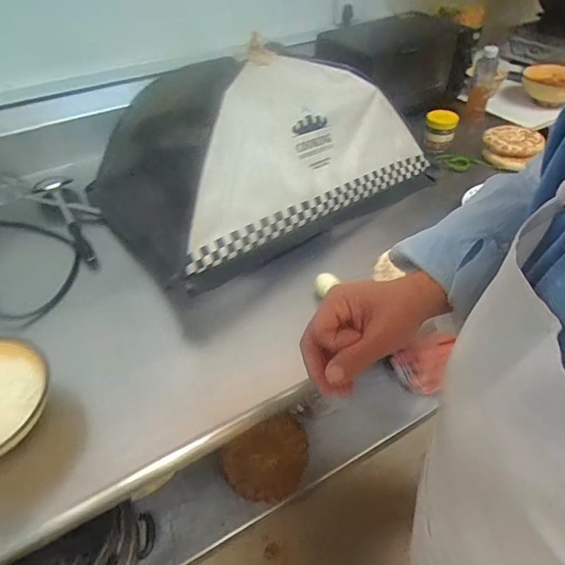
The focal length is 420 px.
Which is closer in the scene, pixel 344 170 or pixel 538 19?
pixel 344 170

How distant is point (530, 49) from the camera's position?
53.80 inches

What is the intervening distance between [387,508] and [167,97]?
1205 millimetres

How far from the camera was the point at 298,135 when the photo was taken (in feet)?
2.46

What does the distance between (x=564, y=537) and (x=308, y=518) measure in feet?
3.70

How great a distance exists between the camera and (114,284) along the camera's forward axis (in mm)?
776

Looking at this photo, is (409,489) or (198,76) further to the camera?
(409,489)

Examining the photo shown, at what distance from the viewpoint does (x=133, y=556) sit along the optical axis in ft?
3.13

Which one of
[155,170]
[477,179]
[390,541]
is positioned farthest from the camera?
[390,541]

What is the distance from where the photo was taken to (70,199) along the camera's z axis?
2.921ft

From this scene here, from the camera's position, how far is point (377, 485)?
1.25 meters

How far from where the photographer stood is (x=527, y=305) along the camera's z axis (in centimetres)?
22.3

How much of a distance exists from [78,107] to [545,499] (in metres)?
1.02

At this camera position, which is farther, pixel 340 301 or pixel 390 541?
pixel 390 541

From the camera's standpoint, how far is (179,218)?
31.54 inches

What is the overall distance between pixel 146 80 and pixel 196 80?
280mm

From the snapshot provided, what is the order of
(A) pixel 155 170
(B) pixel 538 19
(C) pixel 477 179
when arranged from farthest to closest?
1. (B) pixel 538 19
2. (C) pixel 477 179
3. (A) pixel 155 170

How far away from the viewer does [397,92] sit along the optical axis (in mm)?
1095

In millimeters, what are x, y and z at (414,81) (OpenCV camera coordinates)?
(344, -525, 1105)

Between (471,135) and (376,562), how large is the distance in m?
1.20

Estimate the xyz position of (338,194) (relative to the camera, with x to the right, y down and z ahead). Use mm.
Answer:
(108, -170, 815)

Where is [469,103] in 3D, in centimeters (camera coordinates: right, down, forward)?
(50.9, -48.7, 115.1)

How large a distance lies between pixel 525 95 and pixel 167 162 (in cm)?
104.0
